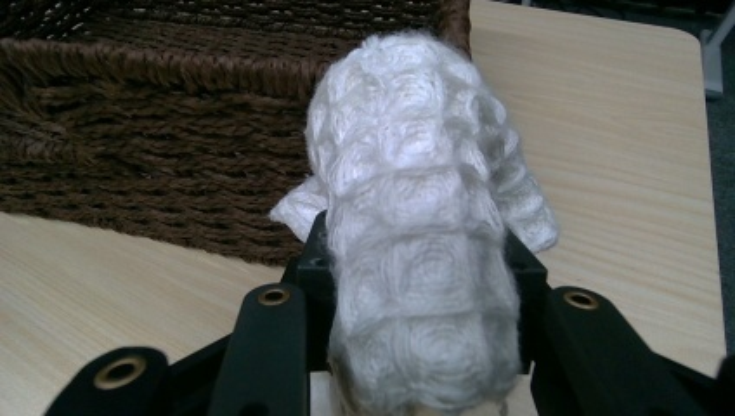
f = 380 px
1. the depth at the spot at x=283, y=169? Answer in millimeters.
Somewhere near 141 mm.
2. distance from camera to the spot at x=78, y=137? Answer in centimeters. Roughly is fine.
I'd say 15 cm.
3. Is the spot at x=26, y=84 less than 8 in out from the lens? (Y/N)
Y
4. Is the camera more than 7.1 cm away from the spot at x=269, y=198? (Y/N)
Y
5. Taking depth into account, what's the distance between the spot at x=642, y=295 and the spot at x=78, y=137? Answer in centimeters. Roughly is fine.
Around 27 cm, point to point.
